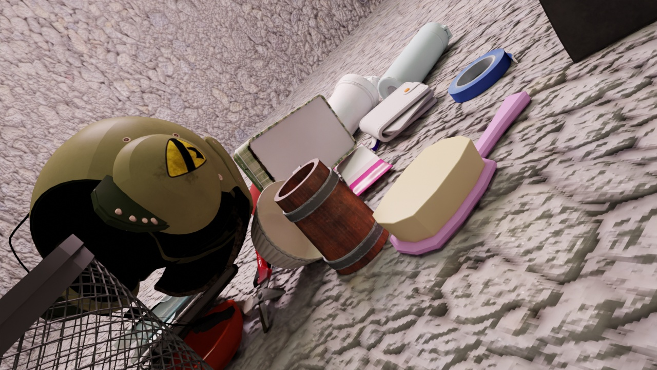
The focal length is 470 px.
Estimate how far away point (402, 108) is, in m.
0.736
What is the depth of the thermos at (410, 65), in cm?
90.0
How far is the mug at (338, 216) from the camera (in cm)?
54.0
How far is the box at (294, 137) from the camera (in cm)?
74.2
